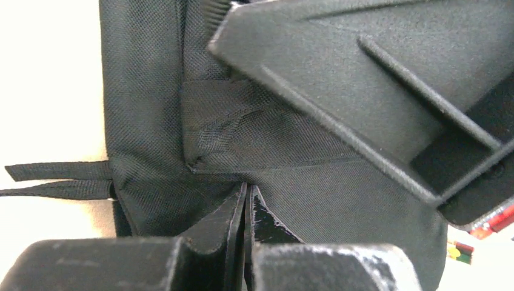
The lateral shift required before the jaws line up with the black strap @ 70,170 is 8.6 cm to the left.
